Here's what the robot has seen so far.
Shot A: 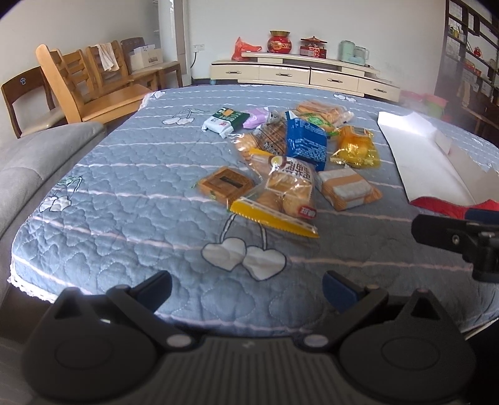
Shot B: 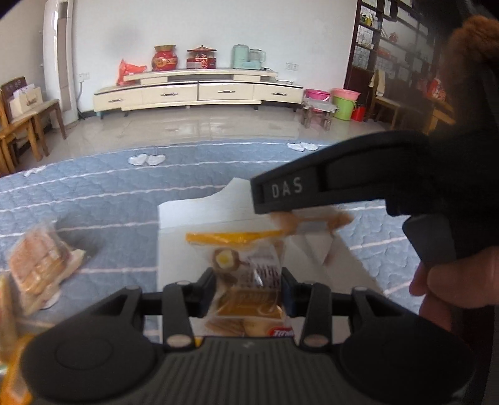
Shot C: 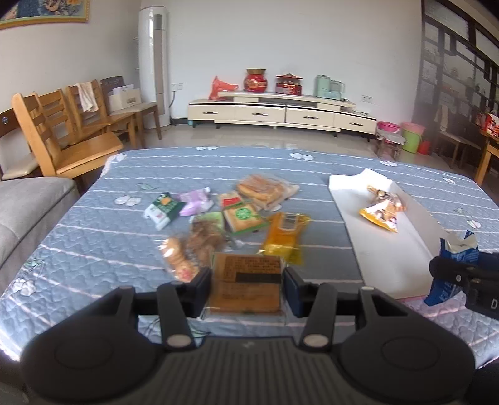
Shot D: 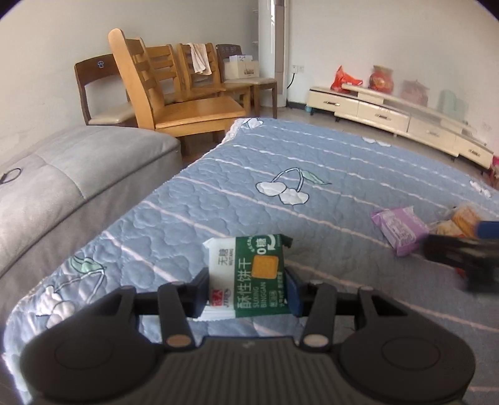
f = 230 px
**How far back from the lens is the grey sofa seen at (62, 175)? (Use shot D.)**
16.7 inches.

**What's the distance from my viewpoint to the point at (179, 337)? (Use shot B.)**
2.4 inches.

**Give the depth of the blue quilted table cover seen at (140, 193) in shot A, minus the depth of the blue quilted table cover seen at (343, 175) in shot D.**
-2.5 inches.

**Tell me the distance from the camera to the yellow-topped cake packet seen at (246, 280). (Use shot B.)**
5.2 inches.

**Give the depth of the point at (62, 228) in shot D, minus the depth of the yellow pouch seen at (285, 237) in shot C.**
3.6 inches.

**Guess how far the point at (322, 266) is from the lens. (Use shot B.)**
8.6 inches.

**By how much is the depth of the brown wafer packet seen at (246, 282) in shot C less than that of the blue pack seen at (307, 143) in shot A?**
5.4 inches.

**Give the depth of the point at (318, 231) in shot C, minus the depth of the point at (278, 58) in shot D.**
-67.7 inches.

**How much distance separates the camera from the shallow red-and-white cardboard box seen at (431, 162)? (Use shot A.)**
12.4 inches.

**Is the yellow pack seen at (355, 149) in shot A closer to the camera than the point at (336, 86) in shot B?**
Yes.

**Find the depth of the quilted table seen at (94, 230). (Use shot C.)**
13.7 inches.

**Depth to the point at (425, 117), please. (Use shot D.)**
65.7 inches.

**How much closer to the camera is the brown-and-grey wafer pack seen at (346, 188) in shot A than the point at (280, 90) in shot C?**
81.7 inches.

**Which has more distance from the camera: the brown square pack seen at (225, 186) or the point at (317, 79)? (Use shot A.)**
The point at (317, 79).

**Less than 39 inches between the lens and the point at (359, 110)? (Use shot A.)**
Yes.

